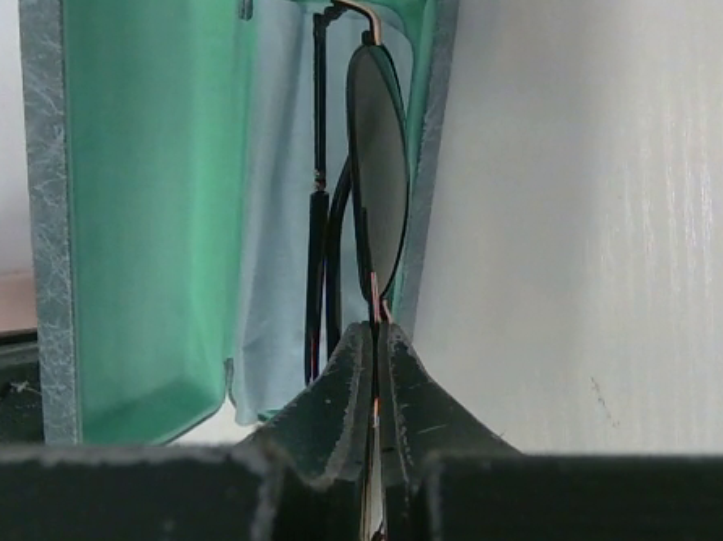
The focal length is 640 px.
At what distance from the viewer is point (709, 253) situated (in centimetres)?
16.5

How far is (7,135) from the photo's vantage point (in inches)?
11.78

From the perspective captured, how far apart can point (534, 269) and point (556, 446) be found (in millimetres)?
58

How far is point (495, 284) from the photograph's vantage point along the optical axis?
19.7 cm

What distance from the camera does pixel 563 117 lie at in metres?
0.17

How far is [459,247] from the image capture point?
0.656 ft

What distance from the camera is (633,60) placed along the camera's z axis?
16.3cm

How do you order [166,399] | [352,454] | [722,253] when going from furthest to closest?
[166,399], [722,253], [352,454]

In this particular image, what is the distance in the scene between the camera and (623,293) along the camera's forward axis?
178 millimetres

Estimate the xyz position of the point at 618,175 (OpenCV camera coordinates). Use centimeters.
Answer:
(7.1, -2.6, 17.2)

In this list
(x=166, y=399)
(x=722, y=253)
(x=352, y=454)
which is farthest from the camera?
(x=166, y=399)

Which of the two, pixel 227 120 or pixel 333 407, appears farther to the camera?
pixel 227 120

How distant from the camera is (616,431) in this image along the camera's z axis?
0.617 ft

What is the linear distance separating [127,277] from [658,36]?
0.503 feet

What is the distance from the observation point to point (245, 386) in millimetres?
205

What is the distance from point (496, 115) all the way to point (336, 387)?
0.369 feet

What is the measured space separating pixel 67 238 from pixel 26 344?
7.1 cm

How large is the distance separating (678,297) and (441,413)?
4.33 inches

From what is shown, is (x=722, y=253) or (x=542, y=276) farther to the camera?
(x=542, y=276)

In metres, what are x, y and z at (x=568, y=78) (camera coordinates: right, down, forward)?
(0.057, -0.053, 0.172)

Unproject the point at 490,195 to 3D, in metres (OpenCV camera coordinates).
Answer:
(0.039, -0.023, 0.191)

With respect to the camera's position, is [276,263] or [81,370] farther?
[276,263]

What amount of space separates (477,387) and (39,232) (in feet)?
0.45
